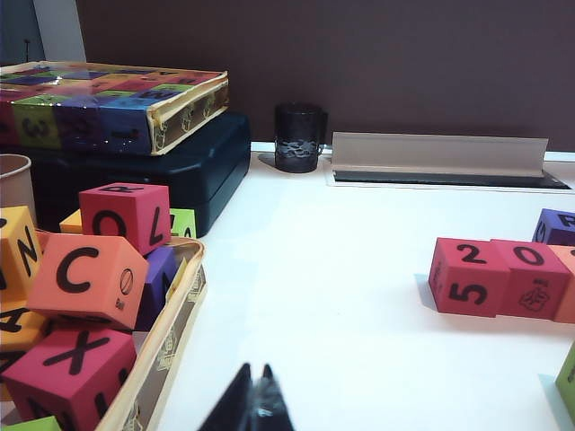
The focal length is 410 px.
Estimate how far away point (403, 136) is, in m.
0.702
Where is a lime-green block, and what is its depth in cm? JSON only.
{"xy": [182, 217], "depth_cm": 41.1}
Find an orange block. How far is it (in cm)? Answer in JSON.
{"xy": [88, 282], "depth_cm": 25.9}
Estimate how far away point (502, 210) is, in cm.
56.8
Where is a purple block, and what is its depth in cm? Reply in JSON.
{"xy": [555, 224], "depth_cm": 42.3}
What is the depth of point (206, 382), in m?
0.293
